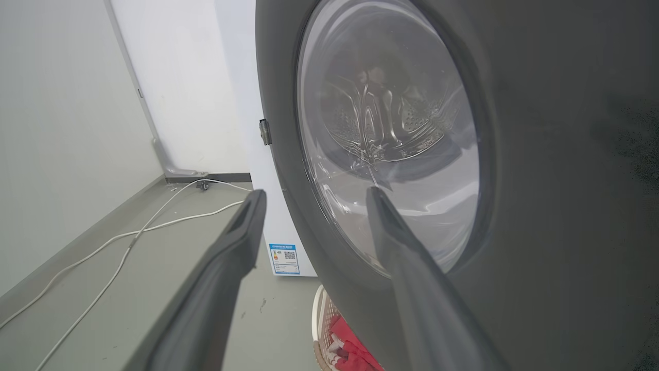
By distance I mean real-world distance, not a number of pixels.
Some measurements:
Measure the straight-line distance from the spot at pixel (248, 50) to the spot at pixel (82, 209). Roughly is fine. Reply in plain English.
approx 87 centimetres

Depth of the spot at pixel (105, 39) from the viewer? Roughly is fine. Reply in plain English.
It's roughly 89 centimetres from the lens.

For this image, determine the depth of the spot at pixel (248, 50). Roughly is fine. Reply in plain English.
42 centimetres, roughly.

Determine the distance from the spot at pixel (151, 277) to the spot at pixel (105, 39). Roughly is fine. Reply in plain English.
That's roughly 87 centimetres.

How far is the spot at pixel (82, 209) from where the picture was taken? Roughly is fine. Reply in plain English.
Its depth is about 82 centimetres.

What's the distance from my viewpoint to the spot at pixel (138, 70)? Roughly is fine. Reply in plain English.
I'd say 101 centimetres.

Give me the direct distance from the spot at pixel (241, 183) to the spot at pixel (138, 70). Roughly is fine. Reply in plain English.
About 63 centimetres.

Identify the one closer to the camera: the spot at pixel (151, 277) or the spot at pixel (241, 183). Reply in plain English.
It's the spot at pixel (151, 277).

